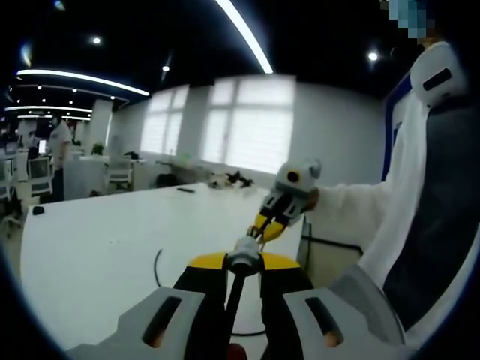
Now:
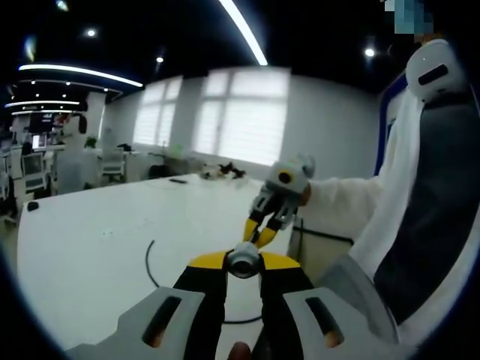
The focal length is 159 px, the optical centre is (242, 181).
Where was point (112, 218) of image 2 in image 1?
[119, 226]
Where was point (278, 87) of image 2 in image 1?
[284, 95]
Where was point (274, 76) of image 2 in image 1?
[279, 84]
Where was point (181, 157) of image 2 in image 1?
[189, 166]
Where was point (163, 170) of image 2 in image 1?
[170, 179]
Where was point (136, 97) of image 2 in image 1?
[142, 105]
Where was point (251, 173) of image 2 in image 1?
[259, 182]
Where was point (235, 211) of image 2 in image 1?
[243, 221]
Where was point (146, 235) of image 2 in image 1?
[153, 244]
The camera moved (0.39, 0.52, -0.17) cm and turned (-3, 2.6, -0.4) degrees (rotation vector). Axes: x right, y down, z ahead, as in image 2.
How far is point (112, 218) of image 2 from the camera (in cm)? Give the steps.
Match in image 1: (119, 226)
Lens distortion: too large to triangulate
Depth: about 52.7 cm
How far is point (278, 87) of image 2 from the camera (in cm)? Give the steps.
Match in image 1: (284, 95)
Lens distortion: too large to triangulate
Depth: about 223.1 cm
